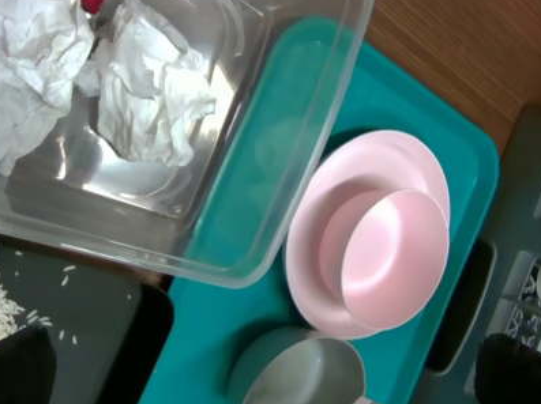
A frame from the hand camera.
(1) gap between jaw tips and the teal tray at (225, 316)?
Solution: Approximately 26.1 cm.
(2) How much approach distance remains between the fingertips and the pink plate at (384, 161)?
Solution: Approximately 29.4 cm.
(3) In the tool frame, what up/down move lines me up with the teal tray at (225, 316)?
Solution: 16.7 cm down.
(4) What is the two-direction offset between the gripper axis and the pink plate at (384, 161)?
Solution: 10.4 cm right / 7.4 cm down.
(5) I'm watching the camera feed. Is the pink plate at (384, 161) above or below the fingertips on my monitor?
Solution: Above.
